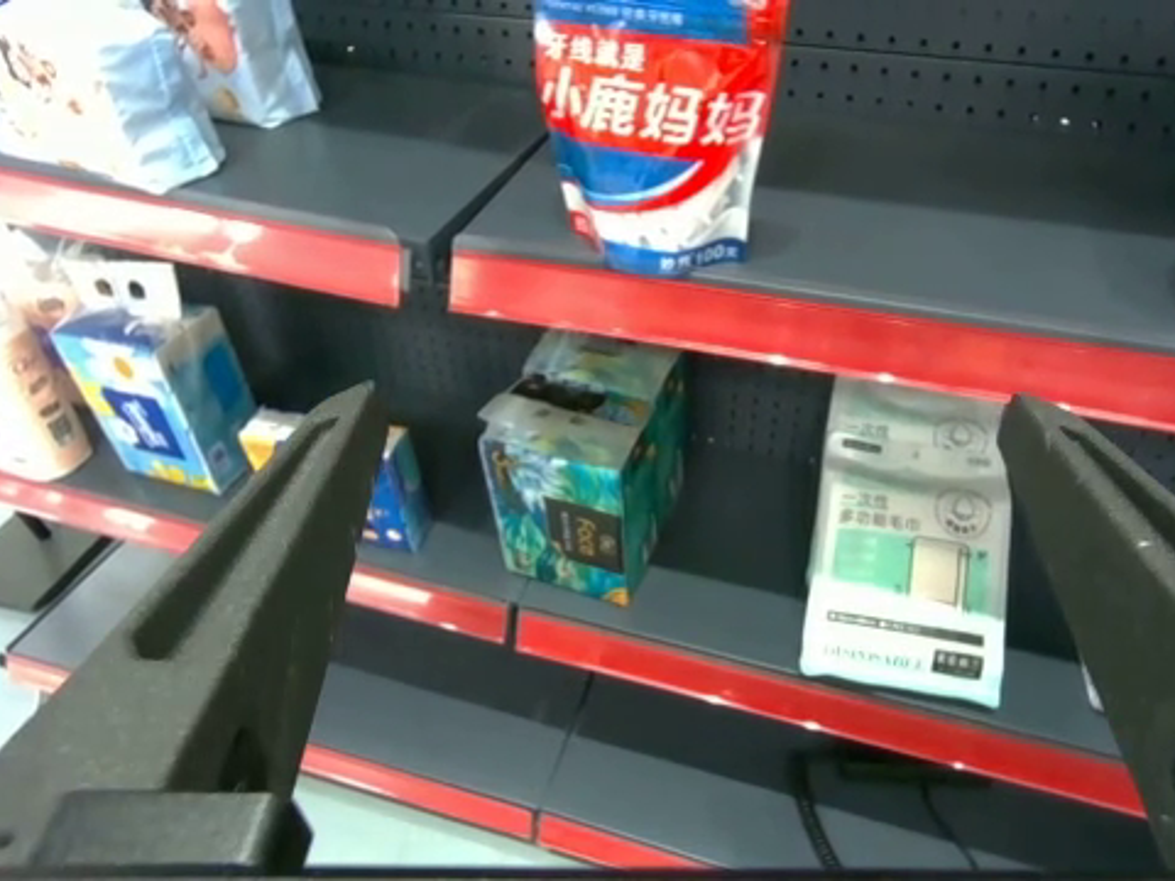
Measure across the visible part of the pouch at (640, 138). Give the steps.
True span ≈ 12.1 cm
Edge pixels: (554, 138), (762, 138)
Apparent span = 762 − 554 = 208 px
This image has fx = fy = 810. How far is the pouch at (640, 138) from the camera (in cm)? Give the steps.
Depth = focal length × true span ÷ apparent span = 810 × 12.1 ÷ 208 = 47.1 cm
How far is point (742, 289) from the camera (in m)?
0.48
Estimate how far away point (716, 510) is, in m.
0.84
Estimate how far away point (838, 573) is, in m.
0.71
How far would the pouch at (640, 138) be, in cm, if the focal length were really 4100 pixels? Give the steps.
Depth = focal length × true span ÷ apparent span = 4100 × 12.1 ÷ 208 = 238.5 cm
